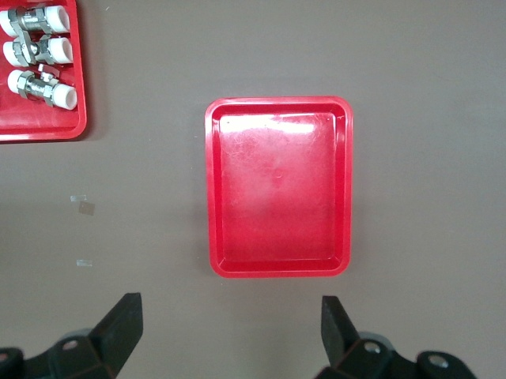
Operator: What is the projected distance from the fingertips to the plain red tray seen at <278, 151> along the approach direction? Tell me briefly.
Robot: About 16.7 in along the axis.
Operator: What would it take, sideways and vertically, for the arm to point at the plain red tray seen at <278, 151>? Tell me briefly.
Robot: 2.3 in right and 3.3 in up should do it.
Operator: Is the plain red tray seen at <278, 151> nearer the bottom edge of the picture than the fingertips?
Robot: No.
